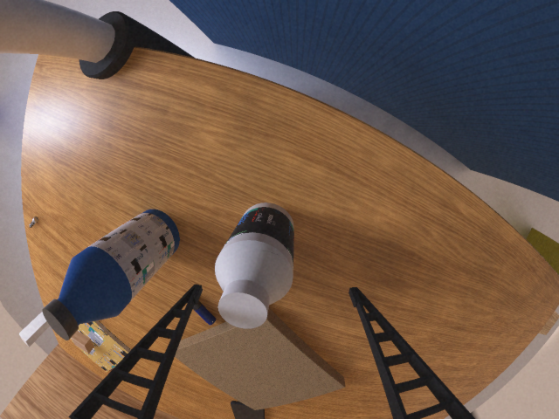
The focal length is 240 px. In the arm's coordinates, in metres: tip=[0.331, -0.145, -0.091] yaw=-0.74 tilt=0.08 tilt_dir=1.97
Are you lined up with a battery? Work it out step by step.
Battery: at (204, 313)
Spot straight below the gripper: (275, 289)
Offset right in the picture ≈ -0.101 m
Offset up in the picture ≈ -0.126 m
Picture right, in the arm's axes = (cos(yaw), sin(yaw)) = (cos(-0.74), sin(-0.74)) = (0.738, -0.674)
Picture up, in the arm's axes = (-sin(yaw), cos(yaw)) = (0.674, 0.738)
Move = offset right × picture right + offset up × picture up = -0.101 × (0.738, -0.674) + (-0.126) × (0.674, 0.738) = (-0.159, -0.025) m
New position = tip + move = (0.331, -0.145) + (-0.159, -0.025) = (0.172, -0.170) m
Length of the move = √((-0.159)² + (-0.025)²) = 0.161 m
Lined up (within 0.02 m)? 0.161 ≥ 0.02, so no
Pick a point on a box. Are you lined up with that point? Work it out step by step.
Box: at (259, 363)
Spot straight below the gripper: (275, 289)
Offset right in the picture ≈ -0.027 m
Offset up in the picture ≈ -0.212 m
Picture right, in the arm's axes = (cos(yaw), sin(yaw)) = (cos(-0.74), sin(-0.74)) = (0.738, -0.674)
Picture up, in the arm's axes = (-sin(yaw), cos(yaw)) = (0.674, 0.738)
Move = offset right × picture right + offset up × picture up = -0.027 × (0.738, -0.674) + (-0.212) × (0.674, 0.738) = (-0.163, -0.138) m
New position = tip + move = (0.331, -0.145) + (-0.163, -0.138) = (0.168, -0.283) m
Length of the move = √((-0.163)² + (-0.138)²) = 0.214 m
Lined up (within 0.02 m)? 0.214 ≥ 0.02, so no
